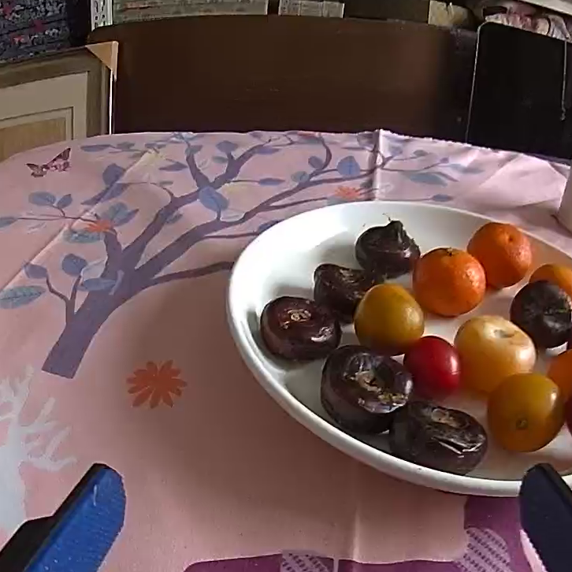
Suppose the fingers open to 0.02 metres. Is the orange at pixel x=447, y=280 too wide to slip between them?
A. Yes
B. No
A
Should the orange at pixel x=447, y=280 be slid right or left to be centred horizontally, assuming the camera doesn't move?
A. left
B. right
A
